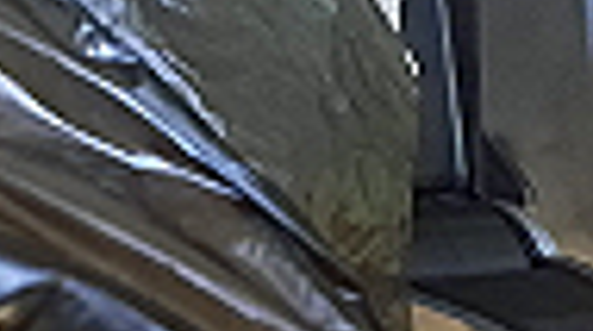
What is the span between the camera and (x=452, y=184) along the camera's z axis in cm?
50.6

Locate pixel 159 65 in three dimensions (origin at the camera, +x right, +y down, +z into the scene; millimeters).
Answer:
(-37, -27, 150)

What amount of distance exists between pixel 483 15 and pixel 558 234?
211mm

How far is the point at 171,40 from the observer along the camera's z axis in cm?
15.3

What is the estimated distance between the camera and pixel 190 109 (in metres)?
0.149

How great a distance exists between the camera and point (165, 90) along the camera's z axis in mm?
149

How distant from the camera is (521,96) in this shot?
0.508 metres

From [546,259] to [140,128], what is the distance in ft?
1.106

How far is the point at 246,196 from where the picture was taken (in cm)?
14.6

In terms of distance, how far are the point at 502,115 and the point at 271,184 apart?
399 millimetres

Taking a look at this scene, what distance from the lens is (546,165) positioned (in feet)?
1.703

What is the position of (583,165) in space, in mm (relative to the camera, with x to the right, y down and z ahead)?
(268, -1, 536)

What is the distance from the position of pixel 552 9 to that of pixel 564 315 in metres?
0.319

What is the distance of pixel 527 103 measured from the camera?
510 mm

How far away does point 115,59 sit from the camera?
14.8 centimetres

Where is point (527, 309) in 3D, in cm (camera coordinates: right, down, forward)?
(12.6, 7.8, 31.9)
